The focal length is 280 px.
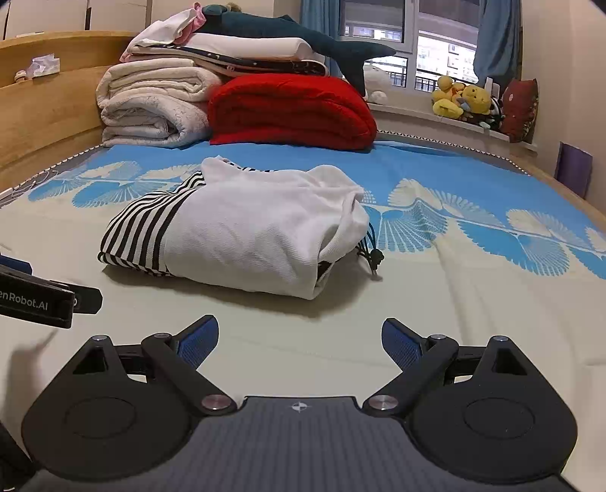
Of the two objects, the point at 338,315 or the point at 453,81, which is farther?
the point at 453,81

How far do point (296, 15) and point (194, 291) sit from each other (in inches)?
78.50

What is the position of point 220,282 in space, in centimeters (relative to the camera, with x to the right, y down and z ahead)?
(-8.4, 3.0, 28.9)

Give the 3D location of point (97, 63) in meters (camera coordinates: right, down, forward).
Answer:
(-0.988, -0.925, 0.866)

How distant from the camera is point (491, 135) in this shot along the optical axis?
1176mm

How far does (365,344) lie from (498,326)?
16.0 cm

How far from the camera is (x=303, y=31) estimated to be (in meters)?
0.88

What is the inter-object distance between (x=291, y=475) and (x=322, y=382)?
0.645 feet

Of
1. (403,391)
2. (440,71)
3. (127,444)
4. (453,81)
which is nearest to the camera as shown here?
(127,444)

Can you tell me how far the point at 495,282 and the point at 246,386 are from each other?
13.37 inches

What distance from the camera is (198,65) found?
2.935 ft

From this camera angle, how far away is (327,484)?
35mm

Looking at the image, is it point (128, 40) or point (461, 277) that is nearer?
point (461, 277)

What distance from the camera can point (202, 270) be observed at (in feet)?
0.93

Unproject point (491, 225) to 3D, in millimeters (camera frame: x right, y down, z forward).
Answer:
(392, -58, 490)

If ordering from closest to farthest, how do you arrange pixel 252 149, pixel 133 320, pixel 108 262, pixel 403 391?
pixel 403 391 → pixel 133 320 → pixel 108 262 → pixel 252 149

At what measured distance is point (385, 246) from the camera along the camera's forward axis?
15.58 inches

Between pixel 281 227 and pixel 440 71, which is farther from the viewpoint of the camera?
pixel 440 71

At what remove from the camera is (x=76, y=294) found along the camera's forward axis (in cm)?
14.2

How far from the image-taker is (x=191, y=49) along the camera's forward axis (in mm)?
856

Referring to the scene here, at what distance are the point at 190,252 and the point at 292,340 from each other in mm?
134

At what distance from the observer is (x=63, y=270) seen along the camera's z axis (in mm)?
314

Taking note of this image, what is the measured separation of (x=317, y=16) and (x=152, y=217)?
6.677ft
